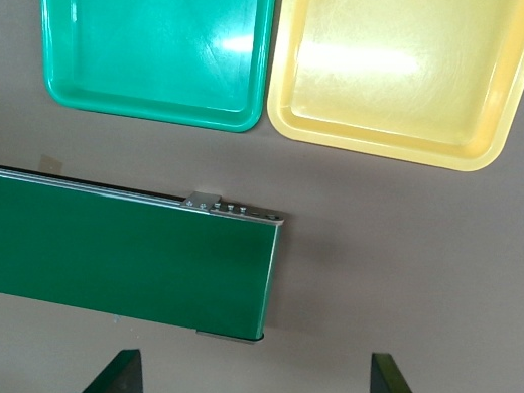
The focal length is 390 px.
Query: For the green tray located at <157, 48> to come early in a sideways sweep across the picture, which side should the sweep start on, right or left?
Result: left
Query: To slide the yellow tray located at <414, 68> toward the centre of the photo, which side of it should you push on, left or right?
Result: right
Query: In standard image coordinates, is the x value of the green tray located at <157, 48> less than half the image width?
Result: yes
